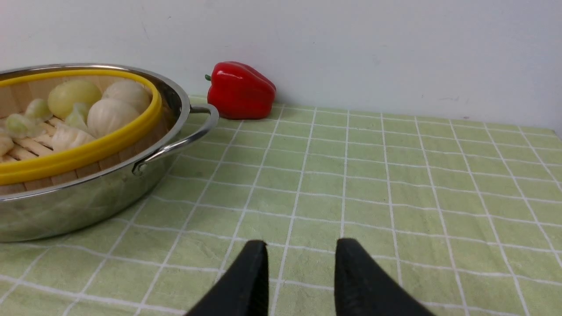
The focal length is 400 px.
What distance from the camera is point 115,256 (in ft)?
1.02

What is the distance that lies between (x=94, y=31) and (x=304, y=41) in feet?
0.94

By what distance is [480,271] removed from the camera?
309 mm

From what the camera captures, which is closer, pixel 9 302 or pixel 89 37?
pixel 9 302

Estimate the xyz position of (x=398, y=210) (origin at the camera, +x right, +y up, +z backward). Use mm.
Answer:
(108, -45, -366)

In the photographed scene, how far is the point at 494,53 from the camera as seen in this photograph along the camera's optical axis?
18.51 inches

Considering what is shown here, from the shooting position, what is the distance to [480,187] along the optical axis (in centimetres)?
40.0

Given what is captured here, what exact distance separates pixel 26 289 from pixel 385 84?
0.44 meters

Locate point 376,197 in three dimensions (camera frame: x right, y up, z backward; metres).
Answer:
(0.091, -0.034, -0.381)

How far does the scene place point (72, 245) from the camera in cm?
31.8

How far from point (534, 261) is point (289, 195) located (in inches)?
8.26

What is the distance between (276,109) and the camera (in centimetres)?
53.5

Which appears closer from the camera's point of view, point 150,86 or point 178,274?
point 178,274

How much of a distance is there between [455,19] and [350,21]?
0.385ft

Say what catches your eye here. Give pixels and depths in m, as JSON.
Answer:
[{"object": "pot", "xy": [88, 204], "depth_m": 0.304}]

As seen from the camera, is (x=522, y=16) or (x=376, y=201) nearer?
(x=376, y=201)

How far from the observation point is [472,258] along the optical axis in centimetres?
32.0

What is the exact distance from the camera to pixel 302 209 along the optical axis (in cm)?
36.3
